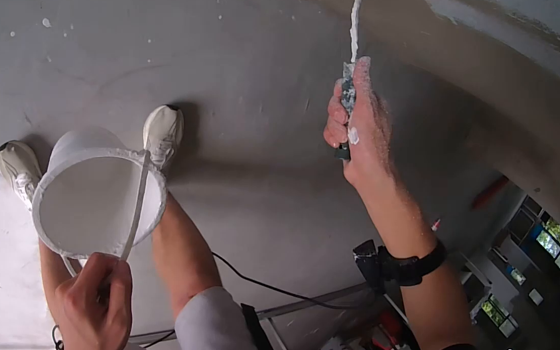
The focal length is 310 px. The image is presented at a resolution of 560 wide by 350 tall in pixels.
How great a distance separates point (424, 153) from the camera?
1.937 m

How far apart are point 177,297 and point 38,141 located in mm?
573

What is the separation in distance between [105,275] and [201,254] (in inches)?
13.98

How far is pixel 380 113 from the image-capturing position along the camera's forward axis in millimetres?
316

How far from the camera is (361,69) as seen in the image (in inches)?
12.81

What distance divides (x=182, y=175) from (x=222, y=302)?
560 mm

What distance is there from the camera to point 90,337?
0.211m

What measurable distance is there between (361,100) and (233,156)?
771 mm

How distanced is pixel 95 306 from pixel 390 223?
31.5cm

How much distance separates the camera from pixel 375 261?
1.202 feet

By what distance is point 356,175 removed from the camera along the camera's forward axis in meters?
0.340

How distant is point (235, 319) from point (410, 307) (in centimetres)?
28.3

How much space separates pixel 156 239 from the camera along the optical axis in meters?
0.617

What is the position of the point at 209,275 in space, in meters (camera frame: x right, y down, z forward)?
(-0.131, 0.189, 0.554)

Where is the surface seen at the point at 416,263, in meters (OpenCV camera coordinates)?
(0.160, 0.097, 0.325)

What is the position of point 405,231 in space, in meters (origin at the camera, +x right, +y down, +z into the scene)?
(0.143, 0.060, 0.328)

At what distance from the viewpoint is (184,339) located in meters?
0.445

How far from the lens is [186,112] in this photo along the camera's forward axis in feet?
2.792
